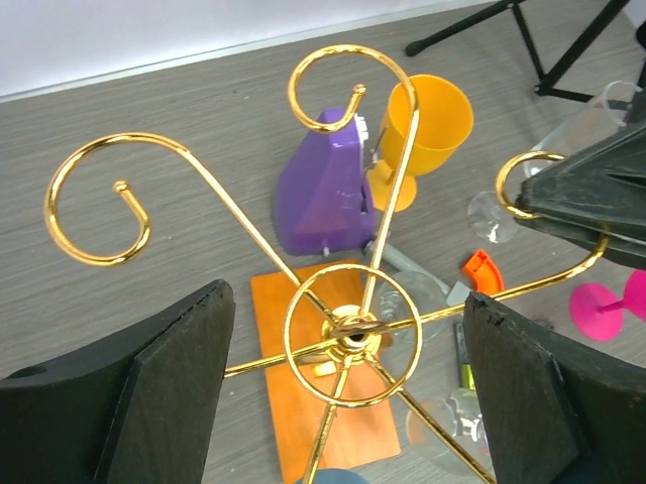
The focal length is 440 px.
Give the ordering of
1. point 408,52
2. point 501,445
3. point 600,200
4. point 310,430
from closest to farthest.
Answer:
point 501,445 → point 600,200 → point 310,430 → point 408,52

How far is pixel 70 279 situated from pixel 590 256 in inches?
19.51

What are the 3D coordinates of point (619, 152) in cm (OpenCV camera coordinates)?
(12.7, -3.9, 17.6)

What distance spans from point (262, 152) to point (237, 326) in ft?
0.718

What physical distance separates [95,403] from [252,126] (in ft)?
1.746

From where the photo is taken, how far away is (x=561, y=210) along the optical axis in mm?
169

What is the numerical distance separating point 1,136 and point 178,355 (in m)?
0.568

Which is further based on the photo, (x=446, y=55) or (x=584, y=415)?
(x=446, y=55)

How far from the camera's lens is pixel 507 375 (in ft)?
0.337

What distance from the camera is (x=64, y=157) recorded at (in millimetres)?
533

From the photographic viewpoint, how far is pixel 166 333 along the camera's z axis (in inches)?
3.94

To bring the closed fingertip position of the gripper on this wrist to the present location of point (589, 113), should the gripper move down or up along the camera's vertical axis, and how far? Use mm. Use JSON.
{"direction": "up", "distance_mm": 128}

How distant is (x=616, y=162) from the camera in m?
0.176

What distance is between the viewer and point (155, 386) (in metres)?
0.091

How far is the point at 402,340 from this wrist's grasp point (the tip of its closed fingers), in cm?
37.2

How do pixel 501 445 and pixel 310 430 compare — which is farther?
pixel 310 430

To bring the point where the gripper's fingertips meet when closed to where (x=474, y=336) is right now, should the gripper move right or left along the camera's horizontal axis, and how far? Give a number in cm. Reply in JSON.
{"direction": "right", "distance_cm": 3.7}

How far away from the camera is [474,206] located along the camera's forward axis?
1.850ft

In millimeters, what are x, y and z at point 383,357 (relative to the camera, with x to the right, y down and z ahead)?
(69, 131, 491)

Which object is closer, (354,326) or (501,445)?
(501,445)

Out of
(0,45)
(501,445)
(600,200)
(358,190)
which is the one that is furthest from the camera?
(0,45)

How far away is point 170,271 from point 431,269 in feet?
1.002

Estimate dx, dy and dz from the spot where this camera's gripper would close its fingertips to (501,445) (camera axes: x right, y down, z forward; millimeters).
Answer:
(36, 33, -42)

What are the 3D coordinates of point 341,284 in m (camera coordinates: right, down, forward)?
(0.022, 0.048, 0.493)

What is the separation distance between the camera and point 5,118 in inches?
21.32

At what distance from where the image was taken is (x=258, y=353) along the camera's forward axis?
480 mm

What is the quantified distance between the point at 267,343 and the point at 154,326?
0.371m
